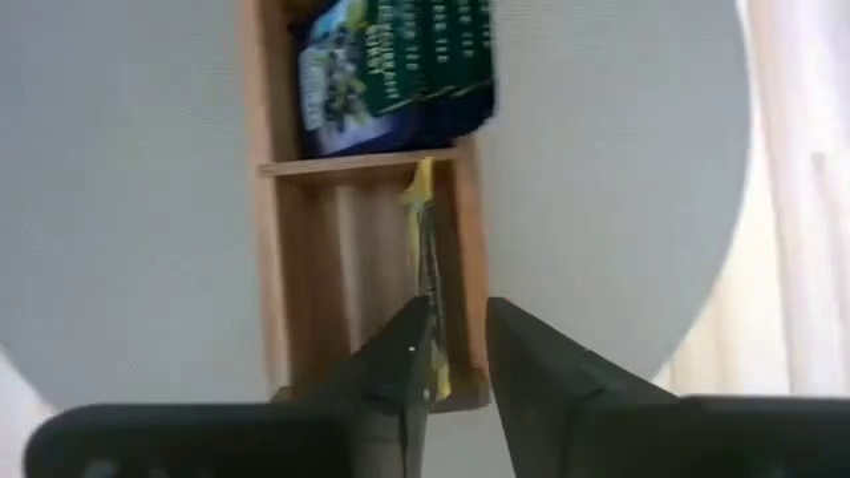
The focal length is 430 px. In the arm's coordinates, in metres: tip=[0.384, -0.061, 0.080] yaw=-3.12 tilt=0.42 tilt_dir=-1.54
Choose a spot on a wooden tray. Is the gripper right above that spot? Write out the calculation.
Wooden tray: pixel (328, 213)
Where the gripper would land: (451, 302)
Error right in the picture ≈ -0.052 m
Error up in the picture ≈ 0.036 m
Picture right, in the arm's axes = (cos(yaw), sin(yaw)) = (cos(-3.12), sin(-3.12)) = (-1.000, -0.022)
Picture up, in the arm's axes = (-sin(yaw), cos(yaw)) = (0.022, -1.000)
Move = error right * picture right + error up * picture up = -0.052 * (-1.000, -0.022) + 0.036 * (0.022, -1.000) = (0.053, -0.035) m
New position = tip + move = (0.384, -0.061) + (0.053, -0.035) = (0.437, -0.096) m
Distance to move = sqrt(0.053^2 + (-0.035)^2) = 0.064 m
Lined up (within 0.02 m)? 0.064 >= 0.02, so no
